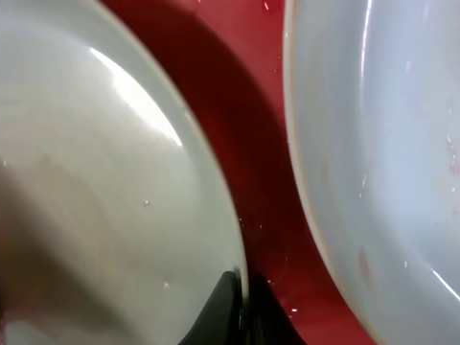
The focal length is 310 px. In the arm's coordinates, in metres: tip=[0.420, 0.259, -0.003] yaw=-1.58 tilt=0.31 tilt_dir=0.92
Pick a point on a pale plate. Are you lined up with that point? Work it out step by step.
Pale plate: pixel (420, 75)
Going straight down, the gripper lands at: (242, 285)
Offset right in the image ~ 0.040 m
Offset up in the image ~ 0.061 m
Image right, in the arm's axes = (cos(yaw), sin(yaw)) = (cos(-1.58), sin(-1.58)) = (-0.009, -1.000)
Image up, in the arm's axes = (-sin(yaw), cos(yaw)) = (1.000, -0.009)
Move = offset right * image right + offset up * image up = 0.040 * (-0.009, -1.000) + 0.061 * (1.000, -0.009) = (0.061, -0.041) m
Target = tip + move = (0.420, 0.259) + (0.061, -0.041) = (0.481, 0.218) m
Distance to move = sqrt(0.061**2 + (-0.041)**2) = 0.073 m
Lined up (within 0.02 m)? 0.073 >= 0.02, so no
